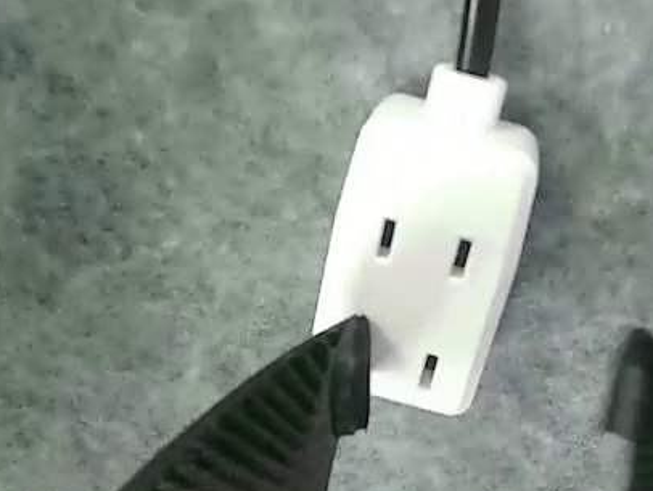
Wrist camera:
How wide is the white outlet socket where the fingers would close on it?

3.2 cm.

